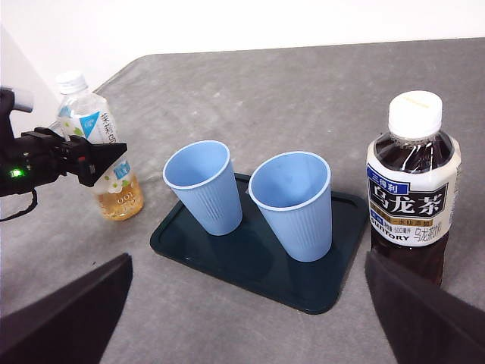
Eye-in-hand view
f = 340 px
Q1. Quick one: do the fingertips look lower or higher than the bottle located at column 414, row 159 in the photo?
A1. lower

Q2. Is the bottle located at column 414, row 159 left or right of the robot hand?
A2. right

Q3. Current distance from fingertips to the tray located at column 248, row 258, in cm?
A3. roughly 28.7 cm

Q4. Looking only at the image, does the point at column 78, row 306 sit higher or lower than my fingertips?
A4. lower

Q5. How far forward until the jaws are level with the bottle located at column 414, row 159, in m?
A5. roughly 0.104 m

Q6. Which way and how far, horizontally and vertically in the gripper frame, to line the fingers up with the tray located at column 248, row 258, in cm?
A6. left 0.1 cm / down 15.9 cm

